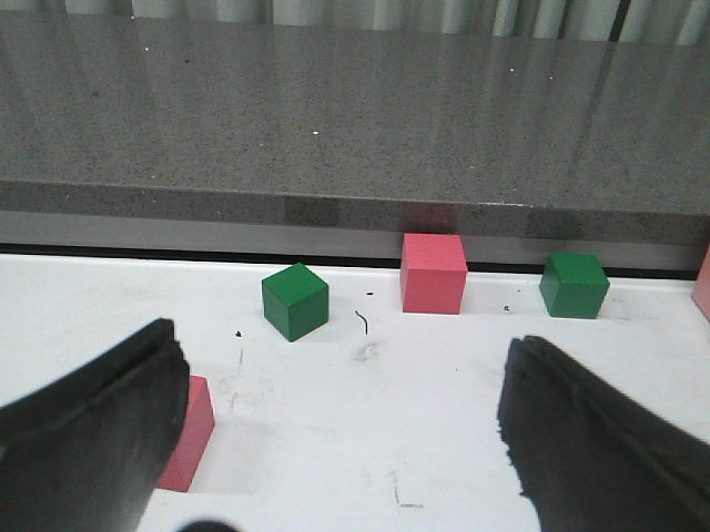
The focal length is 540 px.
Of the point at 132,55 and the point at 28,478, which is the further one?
the point at 132,55

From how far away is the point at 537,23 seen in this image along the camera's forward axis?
3.535 feet

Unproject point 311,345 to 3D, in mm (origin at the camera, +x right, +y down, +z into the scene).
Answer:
(-43, 100, 523)

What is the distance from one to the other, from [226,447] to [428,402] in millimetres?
172

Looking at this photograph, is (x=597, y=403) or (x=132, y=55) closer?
(x=597, y=403)

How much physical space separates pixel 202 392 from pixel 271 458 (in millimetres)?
76

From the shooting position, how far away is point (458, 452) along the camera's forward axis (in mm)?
437

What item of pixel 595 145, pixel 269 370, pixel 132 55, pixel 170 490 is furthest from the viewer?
pixel 132 55

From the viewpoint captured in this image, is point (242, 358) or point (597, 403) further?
point (242, 358)

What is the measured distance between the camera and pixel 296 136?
676 mm

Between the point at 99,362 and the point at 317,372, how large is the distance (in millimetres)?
422

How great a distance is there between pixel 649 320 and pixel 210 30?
0.88m

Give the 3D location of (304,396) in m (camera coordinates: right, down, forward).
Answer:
(-0.045, 0.135, 0.476)

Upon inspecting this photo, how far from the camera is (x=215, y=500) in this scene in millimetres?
399

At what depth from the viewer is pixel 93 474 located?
0.08 metres

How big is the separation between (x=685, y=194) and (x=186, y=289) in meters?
0.55

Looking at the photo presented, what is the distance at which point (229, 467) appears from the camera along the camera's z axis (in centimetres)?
42.0

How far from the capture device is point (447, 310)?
560mm

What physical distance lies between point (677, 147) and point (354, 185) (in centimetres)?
42.0

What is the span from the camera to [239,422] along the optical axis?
0.45m

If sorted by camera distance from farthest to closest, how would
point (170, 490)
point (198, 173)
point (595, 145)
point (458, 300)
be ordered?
point (595, 145) → point (198, 173) → point (458, 300) → point (170, 490)

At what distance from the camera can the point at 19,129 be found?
0.66 metres

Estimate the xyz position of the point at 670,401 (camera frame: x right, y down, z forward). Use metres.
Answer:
(0.278, 0.142, 0.485)
